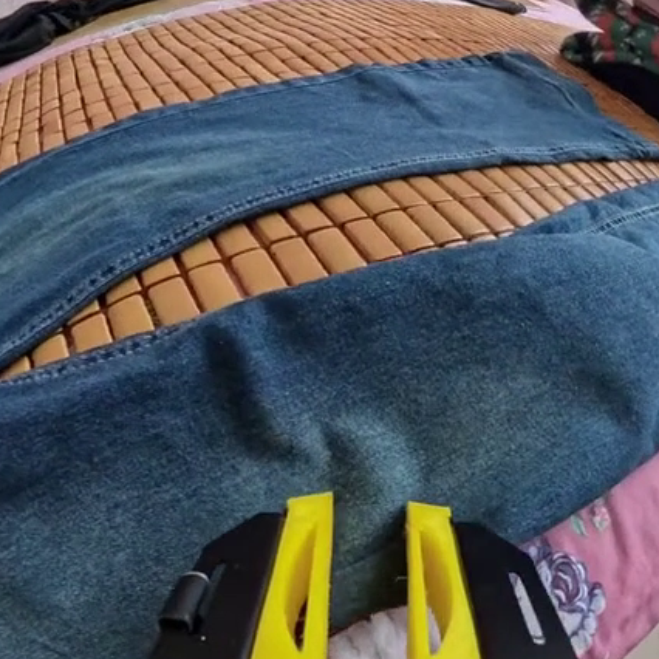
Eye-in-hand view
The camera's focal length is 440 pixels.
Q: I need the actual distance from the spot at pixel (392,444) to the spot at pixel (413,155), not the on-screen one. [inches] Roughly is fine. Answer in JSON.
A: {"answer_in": 9}
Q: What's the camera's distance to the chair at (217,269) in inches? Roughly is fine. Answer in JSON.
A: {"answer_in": null}
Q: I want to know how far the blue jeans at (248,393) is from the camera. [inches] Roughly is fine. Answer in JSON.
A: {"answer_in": 6}
